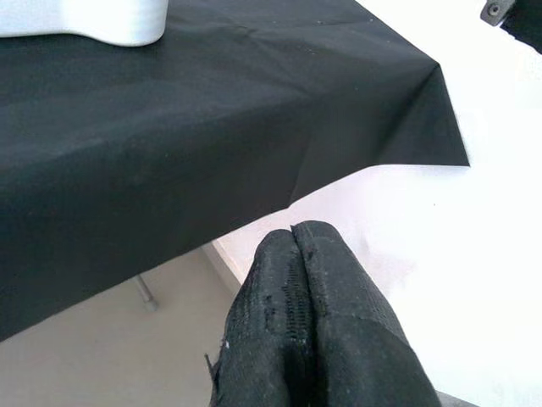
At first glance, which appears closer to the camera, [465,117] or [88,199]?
[88,199]

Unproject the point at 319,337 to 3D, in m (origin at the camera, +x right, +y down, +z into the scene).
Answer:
(0.008, 0.023, 0.059)

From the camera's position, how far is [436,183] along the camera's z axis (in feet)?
1.392

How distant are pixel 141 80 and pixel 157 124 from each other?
3.9 centimetres

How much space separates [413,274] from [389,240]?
6.3 centimetres

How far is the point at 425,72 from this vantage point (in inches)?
14.66

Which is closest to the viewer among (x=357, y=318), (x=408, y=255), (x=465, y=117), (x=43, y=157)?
(x=357, y=318)

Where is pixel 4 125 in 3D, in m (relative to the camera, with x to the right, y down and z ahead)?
(-0.141, -0.041, 0.179)

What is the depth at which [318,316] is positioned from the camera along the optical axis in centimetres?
6.1

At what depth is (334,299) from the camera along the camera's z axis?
62mm

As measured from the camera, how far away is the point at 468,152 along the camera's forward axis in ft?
1.252

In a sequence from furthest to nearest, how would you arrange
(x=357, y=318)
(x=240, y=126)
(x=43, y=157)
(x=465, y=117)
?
(x=465, y=117) > (x=240, y=126) > (x=43, y=157) > (x=357, y=318)

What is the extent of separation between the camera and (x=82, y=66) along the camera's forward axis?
22.1 centimetres

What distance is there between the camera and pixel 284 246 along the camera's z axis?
0.080 metres

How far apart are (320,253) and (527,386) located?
1.861 ft

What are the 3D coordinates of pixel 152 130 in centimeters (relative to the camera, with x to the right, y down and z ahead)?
(-7.4, -4.5, 21.1)

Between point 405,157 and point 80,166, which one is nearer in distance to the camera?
point 80,166

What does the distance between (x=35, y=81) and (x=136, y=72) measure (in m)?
0.059

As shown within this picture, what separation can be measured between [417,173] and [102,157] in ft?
1.212

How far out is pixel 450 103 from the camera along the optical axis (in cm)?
37.3

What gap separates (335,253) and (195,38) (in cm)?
26.1

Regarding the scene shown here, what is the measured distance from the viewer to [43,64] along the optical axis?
21.2cm

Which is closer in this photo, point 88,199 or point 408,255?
point 88,199
